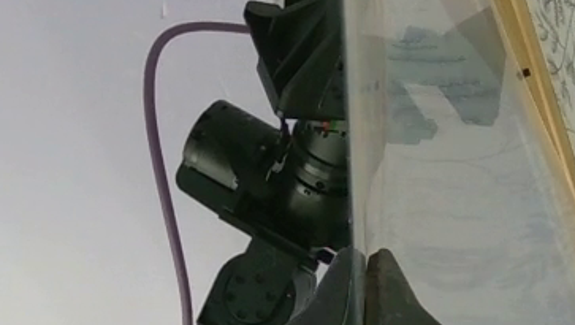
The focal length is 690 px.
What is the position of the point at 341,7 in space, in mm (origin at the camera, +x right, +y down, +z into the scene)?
(29, -80, 355)

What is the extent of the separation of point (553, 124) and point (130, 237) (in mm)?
488

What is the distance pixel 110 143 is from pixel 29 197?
0.352 feet

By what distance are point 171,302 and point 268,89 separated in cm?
42.3

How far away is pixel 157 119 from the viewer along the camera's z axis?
0.70m

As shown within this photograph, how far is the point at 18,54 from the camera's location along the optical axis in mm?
706

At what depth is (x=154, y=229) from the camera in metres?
0.73

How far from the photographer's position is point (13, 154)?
0.73 m

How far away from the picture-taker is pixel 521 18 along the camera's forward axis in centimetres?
35.6

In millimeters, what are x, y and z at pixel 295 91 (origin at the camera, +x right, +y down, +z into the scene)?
(5, -37, 358)

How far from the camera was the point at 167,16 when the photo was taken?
26.56 inches

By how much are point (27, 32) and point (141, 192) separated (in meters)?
0.19

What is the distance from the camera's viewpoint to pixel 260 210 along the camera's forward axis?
0.47 m

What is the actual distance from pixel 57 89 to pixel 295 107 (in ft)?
1.37

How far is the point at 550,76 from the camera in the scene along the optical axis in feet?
1.11

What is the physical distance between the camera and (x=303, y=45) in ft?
1.21

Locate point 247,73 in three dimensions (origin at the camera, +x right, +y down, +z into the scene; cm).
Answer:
(-3.6, -8.6, 67.5)

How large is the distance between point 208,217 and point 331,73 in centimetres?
38.9
